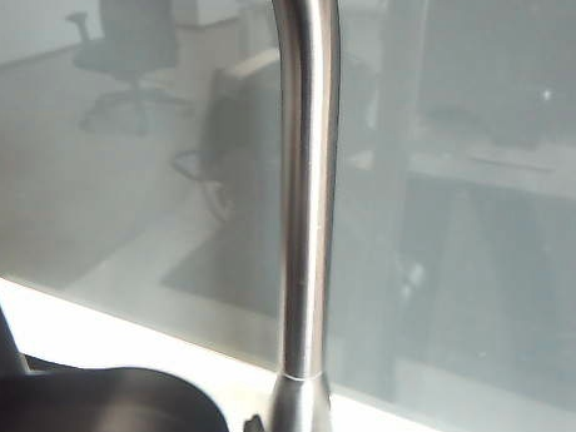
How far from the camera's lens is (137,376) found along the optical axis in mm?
74

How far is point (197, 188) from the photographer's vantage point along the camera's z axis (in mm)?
364

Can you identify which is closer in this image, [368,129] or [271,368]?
[368,129]

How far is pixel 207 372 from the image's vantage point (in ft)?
1.352

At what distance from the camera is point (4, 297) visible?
487 mm

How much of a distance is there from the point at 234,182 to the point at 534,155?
16.8 cm

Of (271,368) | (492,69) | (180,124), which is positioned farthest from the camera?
(271,368)

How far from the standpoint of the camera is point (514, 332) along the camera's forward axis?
32.3 centimetres

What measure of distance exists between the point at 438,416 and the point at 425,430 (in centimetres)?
1.3

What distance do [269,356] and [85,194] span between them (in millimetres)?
175

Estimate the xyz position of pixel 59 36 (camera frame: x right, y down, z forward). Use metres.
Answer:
(-0.142, -0.111, 0.354)

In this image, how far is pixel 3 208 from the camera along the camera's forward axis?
0.450m

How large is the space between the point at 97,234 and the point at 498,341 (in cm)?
28.4

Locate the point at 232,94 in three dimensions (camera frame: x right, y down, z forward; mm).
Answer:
(-32, -69, 324)

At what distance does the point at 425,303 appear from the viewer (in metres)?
0.338

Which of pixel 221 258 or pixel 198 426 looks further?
pixel 221 258

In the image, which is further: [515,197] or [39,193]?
[39,193]

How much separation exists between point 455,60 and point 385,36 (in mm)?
36

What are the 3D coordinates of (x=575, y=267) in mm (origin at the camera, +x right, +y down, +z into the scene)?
(147, 26, 293)

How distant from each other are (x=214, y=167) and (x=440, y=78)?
0.144m

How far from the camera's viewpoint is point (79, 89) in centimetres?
36.7

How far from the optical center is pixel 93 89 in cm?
36.3

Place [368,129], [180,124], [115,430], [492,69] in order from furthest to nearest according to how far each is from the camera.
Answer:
[180,124]
[368,129]
[492,69]
[115,430]
